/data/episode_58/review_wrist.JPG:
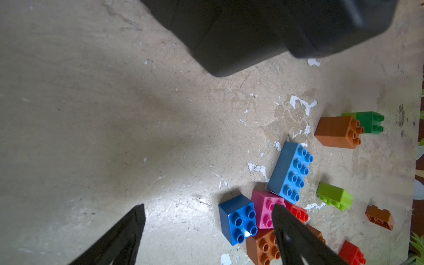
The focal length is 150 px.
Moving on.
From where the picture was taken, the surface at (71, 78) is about 10.4 centimeters away.
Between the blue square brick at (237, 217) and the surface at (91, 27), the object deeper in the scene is the blue square brick at (237, 217).
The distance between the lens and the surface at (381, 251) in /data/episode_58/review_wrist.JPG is 35.1 centimeters.
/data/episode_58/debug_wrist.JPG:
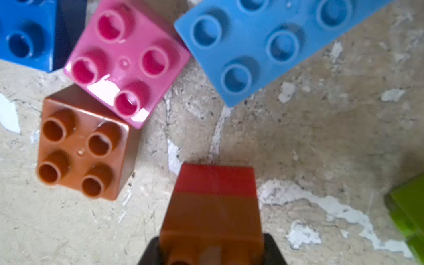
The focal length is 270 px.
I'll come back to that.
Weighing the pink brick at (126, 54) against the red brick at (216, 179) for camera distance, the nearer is the pink brick.
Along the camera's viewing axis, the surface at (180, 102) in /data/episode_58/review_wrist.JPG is 13.7 centimeters out.
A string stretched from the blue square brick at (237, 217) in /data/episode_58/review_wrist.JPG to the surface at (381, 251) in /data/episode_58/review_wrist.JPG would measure 47.4 centimeters.
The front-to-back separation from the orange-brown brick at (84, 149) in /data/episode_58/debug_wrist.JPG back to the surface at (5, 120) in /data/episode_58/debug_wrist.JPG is 2.0 centimeters.
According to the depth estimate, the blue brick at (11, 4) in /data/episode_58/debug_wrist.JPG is 8.0 centimeters from the camera.
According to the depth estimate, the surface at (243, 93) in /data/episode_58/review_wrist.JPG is 16.8 centimeters from the camera.
